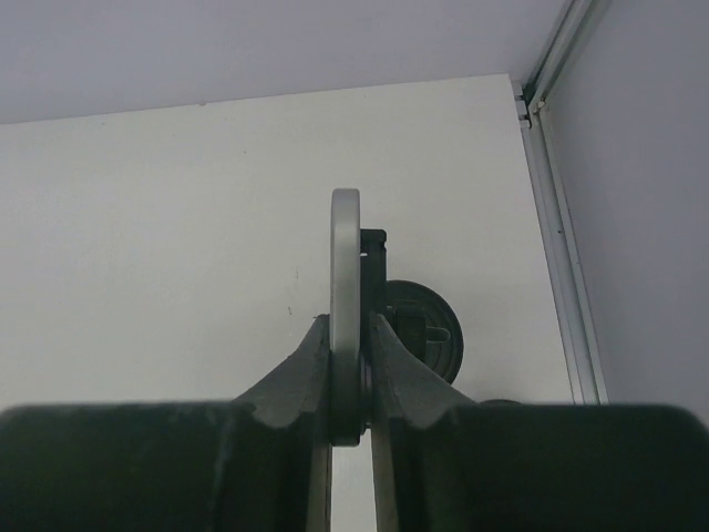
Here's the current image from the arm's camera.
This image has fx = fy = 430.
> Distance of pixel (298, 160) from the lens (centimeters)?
54 centimeters, roughly.
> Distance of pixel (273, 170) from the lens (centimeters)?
54 centimeters, roughly.
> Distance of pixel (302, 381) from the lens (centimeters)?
9 centimeters, roughly.
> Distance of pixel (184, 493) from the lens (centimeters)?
3 centimeters, roughly.
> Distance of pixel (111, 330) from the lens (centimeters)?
50 centimeters, roughly.
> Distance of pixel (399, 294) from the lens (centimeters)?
39 centimeters, roughly.
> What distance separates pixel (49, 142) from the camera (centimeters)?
It's 58 centimeters away.
